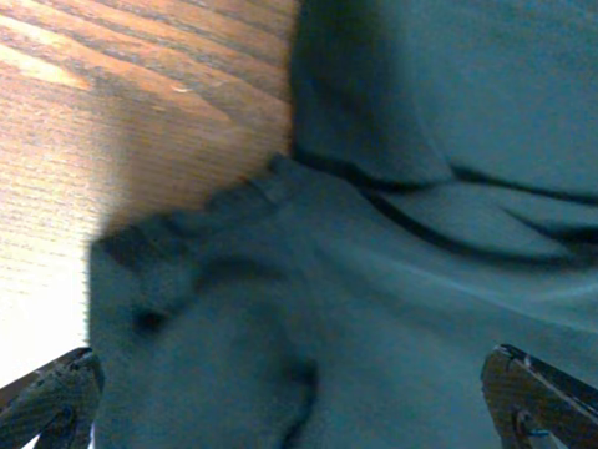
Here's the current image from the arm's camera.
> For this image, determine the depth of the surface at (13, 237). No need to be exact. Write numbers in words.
seven inches
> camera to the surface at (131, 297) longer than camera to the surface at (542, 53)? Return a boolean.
false
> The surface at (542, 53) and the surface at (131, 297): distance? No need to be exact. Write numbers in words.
ten inches
